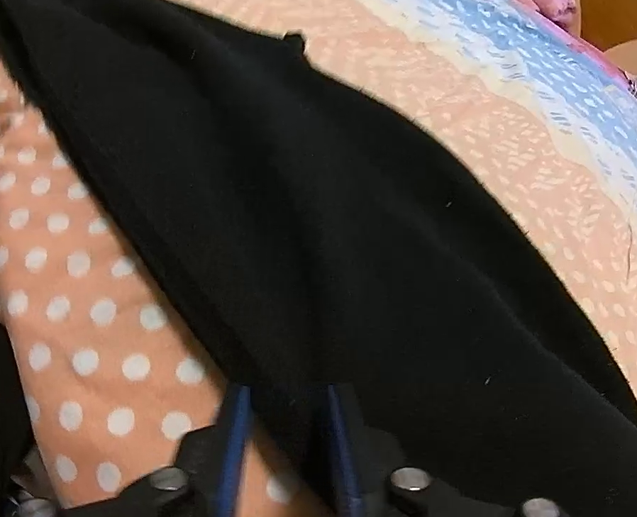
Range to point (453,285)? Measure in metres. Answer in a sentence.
Point (453,285) appears at a camera distance of 0.167 metres.
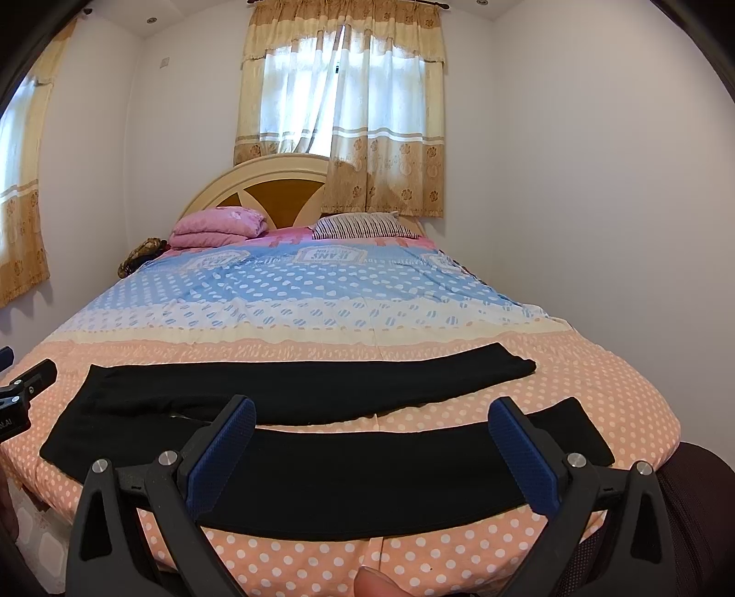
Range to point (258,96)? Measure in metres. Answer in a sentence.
Point (258,96) appears at a camera distance of 1.415 metres.
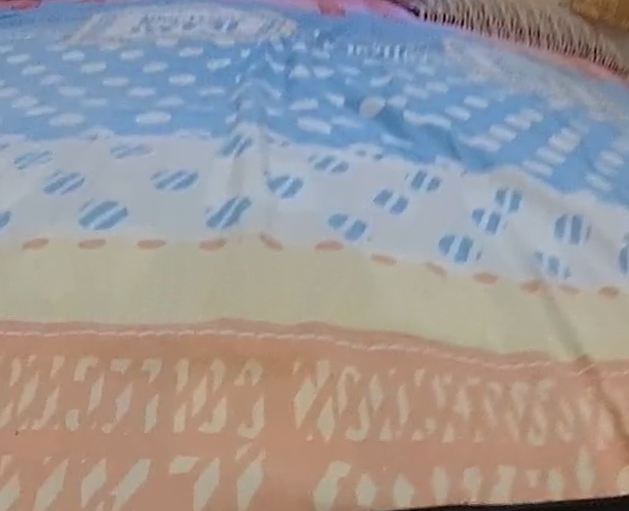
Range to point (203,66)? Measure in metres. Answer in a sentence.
Point (203,66) appears at a camera distance of 0.642 metres.
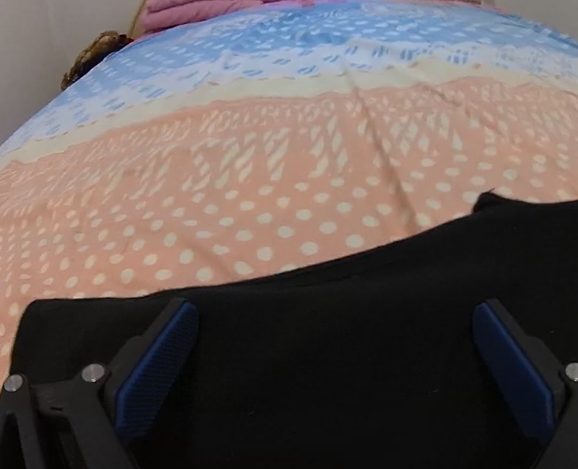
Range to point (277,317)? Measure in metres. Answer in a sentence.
Point (277,317) appears at a camera distance of 0.116 metres.
